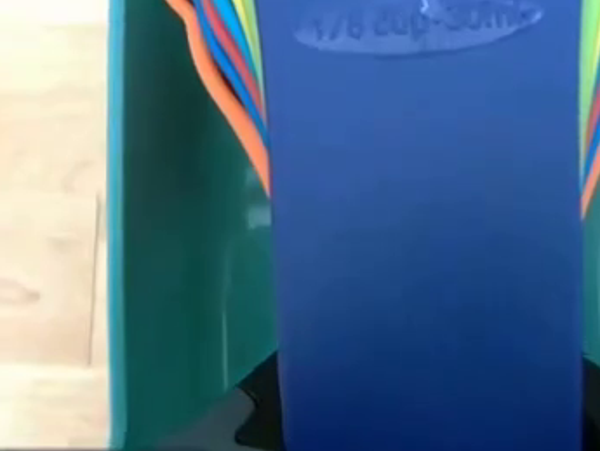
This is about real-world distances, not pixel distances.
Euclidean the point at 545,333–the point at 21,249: 14 cm
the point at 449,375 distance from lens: 6 cm
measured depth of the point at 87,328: 16 cm
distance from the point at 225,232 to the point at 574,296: 10 cm
